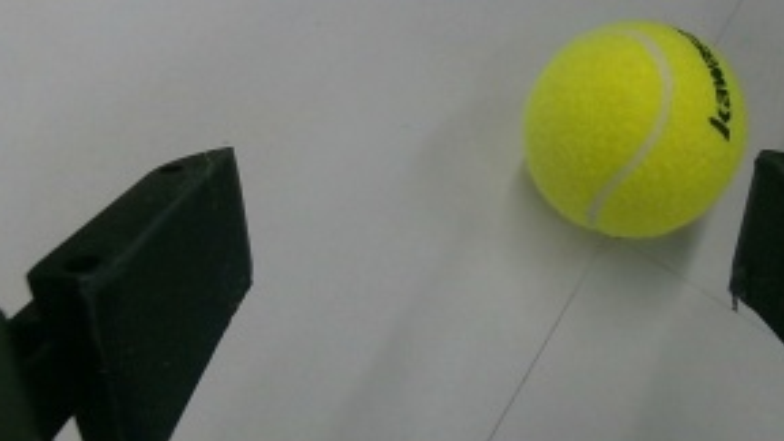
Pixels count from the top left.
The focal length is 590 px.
(1) Quick one: is the ball under 6 in wide?
[A] No
[B] Yes
Solution: [B]
(2) Tell me the distance from the viewpoint to the ball.
[A] 3.2 in
[B] 6.2 in
Solution: [B]
